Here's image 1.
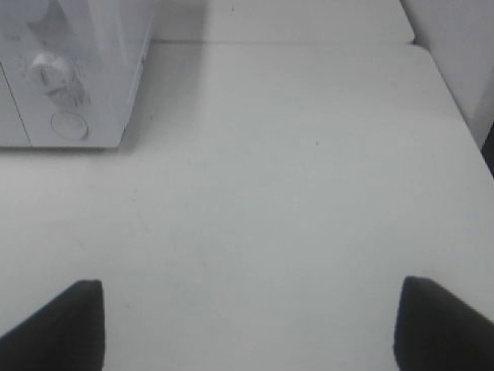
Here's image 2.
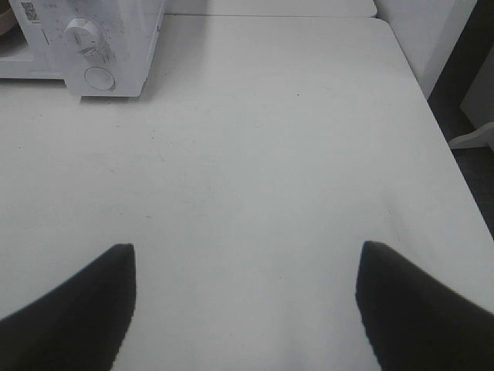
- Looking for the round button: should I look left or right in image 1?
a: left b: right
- a
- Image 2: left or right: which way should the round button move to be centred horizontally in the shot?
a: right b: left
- a
